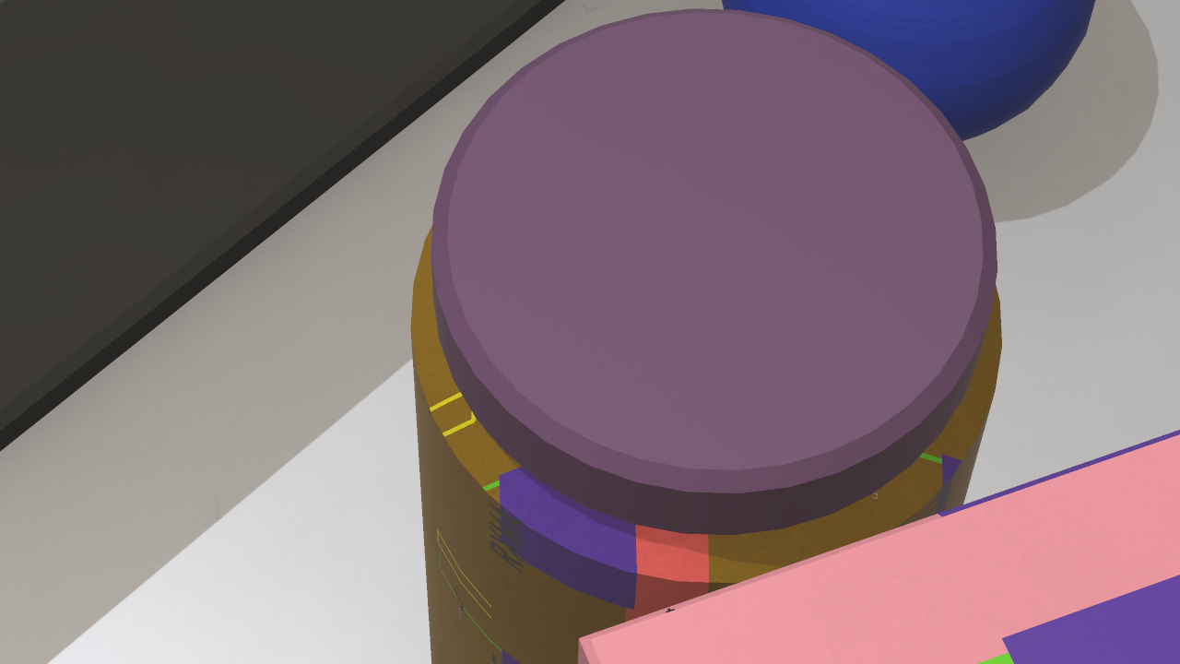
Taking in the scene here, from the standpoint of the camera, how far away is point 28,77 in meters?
0.550

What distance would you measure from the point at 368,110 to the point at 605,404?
7.76 inches

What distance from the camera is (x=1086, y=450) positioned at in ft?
1.732

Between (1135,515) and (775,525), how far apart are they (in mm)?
88

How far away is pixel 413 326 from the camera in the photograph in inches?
15.28

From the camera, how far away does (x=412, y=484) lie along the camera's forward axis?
0.522m

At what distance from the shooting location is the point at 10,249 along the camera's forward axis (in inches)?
20.94

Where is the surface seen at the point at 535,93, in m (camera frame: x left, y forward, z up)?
(0.007, 0.382, 0.029)

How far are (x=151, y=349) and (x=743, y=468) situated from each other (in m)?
0.201

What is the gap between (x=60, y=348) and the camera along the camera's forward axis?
1.714ft

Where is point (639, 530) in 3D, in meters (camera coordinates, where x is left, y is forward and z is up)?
(-0.006, 0.371, -0.024)

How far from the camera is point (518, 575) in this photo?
38.9cm

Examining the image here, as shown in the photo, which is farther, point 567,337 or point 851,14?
point 851,14

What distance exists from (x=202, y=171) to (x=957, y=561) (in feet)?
0.930

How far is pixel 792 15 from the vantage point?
1.690 ft

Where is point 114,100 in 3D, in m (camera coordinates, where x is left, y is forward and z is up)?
(0.084, 0.547, 0.041)

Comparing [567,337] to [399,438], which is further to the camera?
[399,438]

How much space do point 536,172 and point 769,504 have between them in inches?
1.99

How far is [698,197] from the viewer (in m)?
0.375

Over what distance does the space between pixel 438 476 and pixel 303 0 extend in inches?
7.28
